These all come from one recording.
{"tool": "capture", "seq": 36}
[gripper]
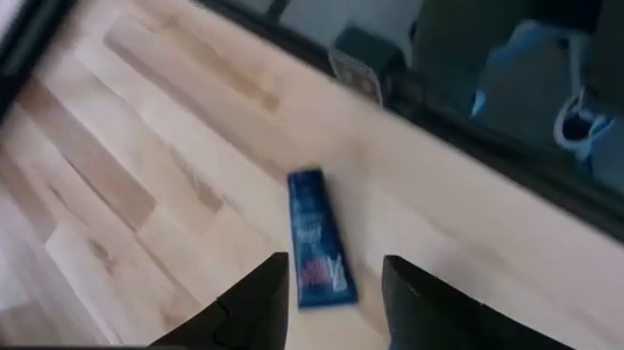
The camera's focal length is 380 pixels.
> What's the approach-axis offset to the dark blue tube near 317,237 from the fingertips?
~15.1cm
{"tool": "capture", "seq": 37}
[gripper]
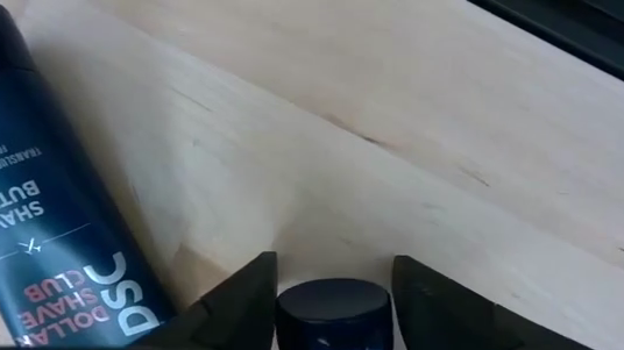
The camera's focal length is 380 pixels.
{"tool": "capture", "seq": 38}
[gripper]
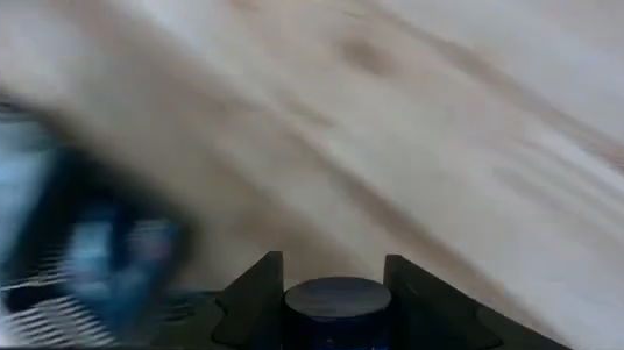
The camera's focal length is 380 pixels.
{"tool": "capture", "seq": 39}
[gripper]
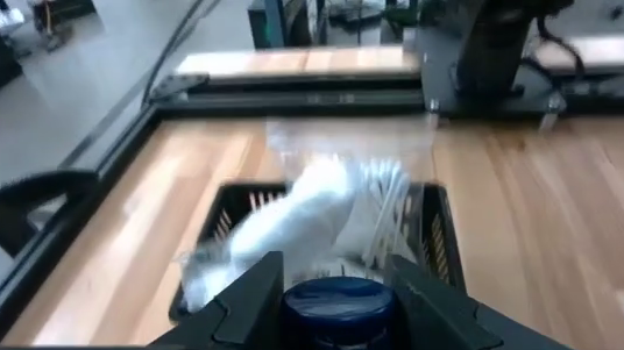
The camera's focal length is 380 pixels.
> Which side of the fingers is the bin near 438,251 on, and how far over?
right 7.1cm
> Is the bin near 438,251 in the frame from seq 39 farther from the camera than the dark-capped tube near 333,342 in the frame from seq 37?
yes
